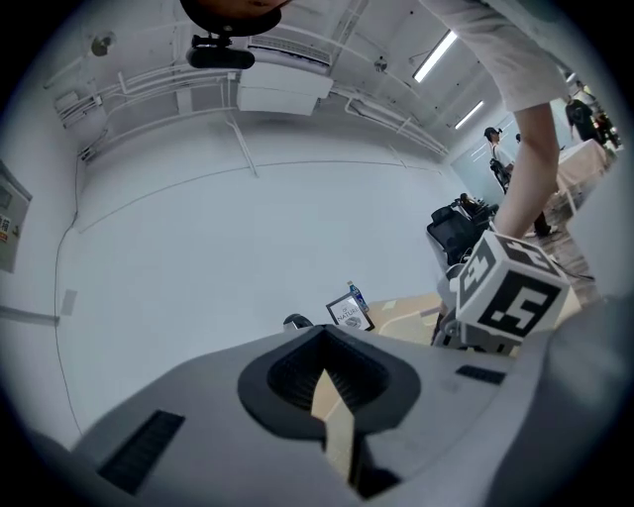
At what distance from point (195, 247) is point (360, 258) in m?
1.08

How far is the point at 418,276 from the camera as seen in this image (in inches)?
49.71

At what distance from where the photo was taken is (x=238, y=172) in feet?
3.25

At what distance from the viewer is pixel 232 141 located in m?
1.09

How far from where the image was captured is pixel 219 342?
598 mm

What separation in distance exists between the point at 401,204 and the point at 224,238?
1.81 metres

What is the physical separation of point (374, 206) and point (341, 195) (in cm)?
37.4

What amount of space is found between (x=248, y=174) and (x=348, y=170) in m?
1.01

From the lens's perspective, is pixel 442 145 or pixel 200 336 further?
pixel 442 145

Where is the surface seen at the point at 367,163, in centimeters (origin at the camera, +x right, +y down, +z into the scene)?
(61.0, -111.3, 168.0)

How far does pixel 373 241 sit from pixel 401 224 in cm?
52.8

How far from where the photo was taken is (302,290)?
33.42 inches

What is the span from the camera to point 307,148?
1.39 meters

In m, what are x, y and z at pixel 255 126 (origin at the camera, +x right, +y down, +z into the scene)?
(-0.695, -1.380, 1.278)

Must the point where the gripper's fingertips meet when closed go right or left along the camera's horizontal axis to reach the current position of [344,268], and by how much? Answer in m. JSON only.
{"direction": "right", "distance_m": 0.165}

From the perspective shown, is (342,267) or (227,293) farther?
(342,267)

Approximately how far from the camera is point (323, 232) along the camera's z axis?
3.453ft

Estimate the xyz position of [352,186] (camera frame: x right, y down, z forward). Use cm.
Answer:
(32.8, -64.0, 137.5)

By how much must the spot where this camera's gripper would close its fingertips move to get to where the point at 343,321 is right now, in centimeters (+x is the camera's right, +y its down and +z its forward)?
(10.6, 26.9, 54.1)

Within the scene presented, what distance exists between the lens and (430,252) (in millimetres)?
1492

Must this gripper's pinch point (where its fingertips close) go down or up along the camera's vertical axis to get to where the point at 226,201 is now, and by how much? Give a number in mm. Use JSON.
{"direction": "up", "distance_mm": 391}

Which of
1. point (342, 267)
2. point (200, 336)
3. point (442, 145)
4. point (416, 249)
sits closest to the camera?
point (200, 336)

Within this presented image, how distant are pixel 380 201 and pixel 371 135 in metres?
1.79

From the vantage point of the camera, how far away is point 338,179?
1.34 metres

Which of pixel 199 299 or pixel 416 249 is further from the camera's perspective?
pixel 416 249

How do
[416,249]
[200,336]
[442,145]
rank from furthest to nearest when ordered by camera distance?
[442,145] > [416,249] > [200,336]

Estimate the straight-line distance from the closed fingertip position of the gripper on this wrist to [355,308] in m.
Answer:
0.62
